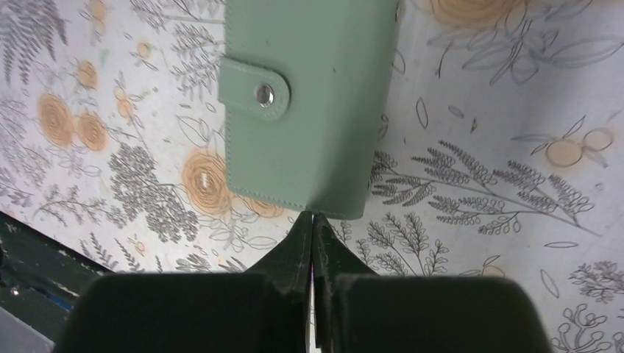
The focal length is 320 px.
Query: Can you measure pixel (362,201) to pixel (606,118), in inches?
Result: 3.8
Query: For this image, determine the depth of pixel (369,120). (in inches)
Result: 5.5
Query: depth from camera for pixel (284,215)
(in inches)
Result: 7.1
